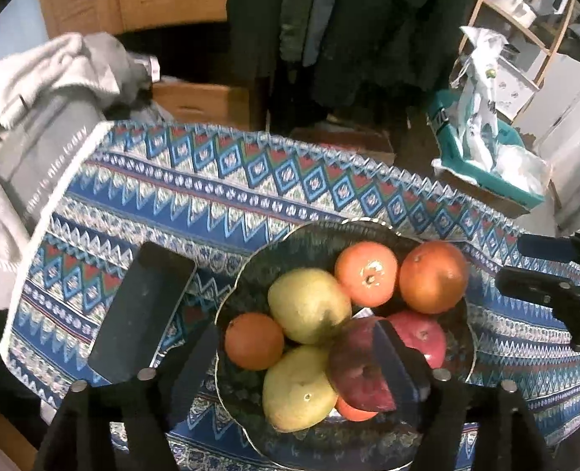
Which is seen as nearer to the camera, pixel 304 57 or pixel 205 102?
pixel 304 57

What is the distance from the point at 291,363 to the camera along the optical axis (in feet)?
0.590

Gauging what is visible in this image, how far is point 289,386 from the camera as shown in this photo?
0.165 meters

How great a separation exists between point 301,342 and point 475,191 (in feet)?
1.670

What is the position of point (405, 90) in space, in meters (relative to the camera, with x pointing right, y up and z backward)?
(0.252, 0.327, -0.463)

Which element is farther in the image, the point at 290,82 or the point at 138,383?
the point at 290,82

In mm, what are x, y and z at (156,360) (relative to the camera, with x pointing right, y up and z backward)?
(-130, -118, -202)

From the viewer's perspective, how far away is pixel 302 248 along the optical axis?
235 millimetres

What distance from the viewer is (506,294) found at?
108mm

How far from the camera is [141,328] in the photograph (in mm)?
210

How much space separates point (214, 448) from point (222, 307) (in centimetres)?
13.3

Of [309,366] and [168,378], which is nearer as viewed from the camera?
[168,378]

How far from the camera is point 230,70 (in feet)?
1.460

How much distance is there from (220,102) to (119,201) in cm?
50.0

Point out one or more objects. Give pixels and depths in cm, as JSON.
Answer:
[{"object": "dark red apple", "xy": [357, 374], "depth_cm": 14.0}]

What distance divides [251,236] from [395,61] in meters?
0.484

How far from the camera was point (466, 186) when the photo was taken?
0.446 meters

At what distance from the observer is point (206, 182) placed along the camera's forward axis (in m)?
0.288
